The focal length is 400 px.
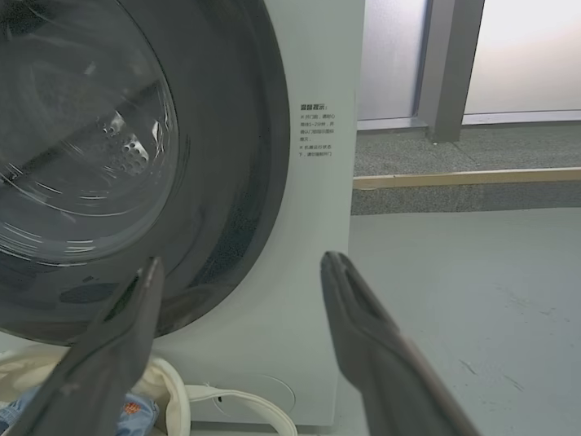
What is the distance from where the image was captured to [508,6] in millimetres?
1224

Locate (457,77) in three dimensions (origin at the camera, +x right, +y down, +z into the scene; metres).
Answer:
(0.483, -0.412, 1.228)

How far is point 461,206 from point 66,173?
1032 millimetres

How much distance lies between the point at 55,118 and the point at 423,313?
73.5 cm

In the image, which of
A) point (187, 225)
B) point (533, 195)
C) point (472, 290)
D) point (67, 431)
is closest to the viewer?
point (67, 431)

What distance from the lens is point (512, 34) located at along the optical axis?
4.163ft

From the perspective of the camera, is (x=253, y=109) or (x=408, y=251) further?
(x=408, y=251)

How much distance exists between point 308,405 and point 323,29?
46.4 centimetres

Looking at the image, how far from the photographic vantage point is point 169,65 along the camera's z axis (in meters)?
0.310

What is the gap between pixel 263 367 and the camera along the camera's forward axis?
0.514m

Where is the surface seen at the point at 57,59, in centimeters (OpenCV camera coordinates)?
(-22.8, -15.5, 36.5)

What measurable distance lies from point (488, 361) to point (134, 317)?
0.785m

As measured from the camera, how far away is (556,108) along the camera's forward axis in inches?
55.18

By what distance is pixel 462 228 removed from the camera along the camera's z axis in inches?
43.89

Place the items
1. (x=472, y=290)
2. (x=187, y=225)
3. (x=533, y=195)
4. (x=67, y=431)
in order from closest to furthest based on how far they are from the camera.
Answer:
(x=67, y=431), (x=187, y=225), (x=472, y=290), (x=533, y=195)

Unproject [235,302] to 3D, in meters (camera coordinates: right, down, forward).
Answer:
(-0.063, 0.097, 0.456)

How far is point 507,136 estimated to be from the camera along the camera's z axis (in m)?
1.346

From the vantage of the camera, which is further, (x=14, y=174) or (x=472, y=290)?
(x=472, y=290)

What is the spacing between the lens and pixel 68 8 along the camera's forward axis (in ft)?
1.070

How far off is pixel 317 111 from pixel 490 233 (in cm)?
89.6

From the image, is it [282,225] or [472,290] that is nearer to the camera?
[282,225]

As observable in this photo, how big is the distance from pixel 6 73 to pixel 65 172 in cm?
11.7

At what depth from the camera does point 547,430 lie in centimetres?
62.5
